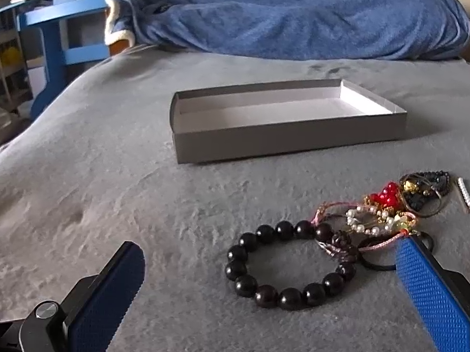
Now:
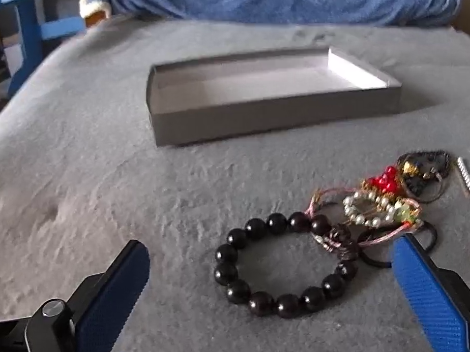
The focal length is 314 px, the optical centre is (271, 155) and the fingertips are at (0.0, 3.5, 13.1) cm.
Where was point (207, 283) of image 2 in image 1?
[218, 279]
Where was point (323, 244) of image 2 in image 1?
[326, 250]
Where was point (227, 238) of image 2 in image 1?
[239, 241]
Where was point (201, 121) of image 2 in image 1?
[219, 141]
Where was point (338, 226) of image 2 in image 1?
[339, 232]
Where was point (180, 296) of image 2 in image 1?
[194, 289]
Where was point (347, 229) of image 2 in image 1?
[348, 236]
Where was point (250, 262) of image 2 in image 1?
[259, 263]
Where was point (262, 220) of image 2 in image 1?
[271, 227]
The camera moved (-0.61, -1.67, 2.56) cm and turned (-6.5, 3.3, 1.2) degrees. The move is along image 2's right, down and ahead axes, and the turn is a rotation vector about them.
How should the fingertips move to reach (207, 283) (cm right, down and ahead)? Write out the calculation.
Match in image 1: (218, 279)
Lens distortion: noticeable, but triangulation still works here
Corrected for the turn = (218, 279) rotated by (6.5, -3.3, -1.2) degrees = (204, 242)
Parallax in y = 242 - 283 = -41 px
Pixels from centre = 242 - 155 = 87 px
Depth = (focal length * move down - pixels from centre * move ahead) / parallax = (314 * (-1.67) - 87 * 2.56) / (-41) = (-524.38 - 222.72) / (-41) = -747.1 / (-41) = 18.2 cm
Right of the camera: about -4.0 cm
Down from the camera: about 8.0 cm
From the fingertips = (right, down, depth) - fingertips = (-4.0, 8.0, 18.2) - (0.0, 3.5, 13.1) = (-4.0, 4.5, 5.1) cm
Between the fingers? no
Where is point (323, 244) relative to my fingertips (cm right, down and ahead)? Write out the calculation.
Match in image 1: (326, 250)
Lens distortion: small
Corrected for the turn = (326, 250) rotated by (6.5, -3.3, -1.2) degrees = (308, 211)
Parallax in y = 211 - 244 = -33 px
Pixels from centre = 211 - 155 = 56 px
Depth = (focal length * move down - pixels from centre * move ahead) / parallax = (314 * (-1.67) - 56 * 2.56) / (-33) = (-524.38 - 143.36) / (-33) = -667.74 / (-33) = 20.2 cm
Right of the camera: about 3.5 cm
Down from the camera: about 5.9 cm
From the fingertips = (right, down, depth) - fingertips = (3.5, 5.9, 20.2) - (0.0, 3.5, 13.1) = (3.5, 2.4, 7.1) cm
Between the fingers? no
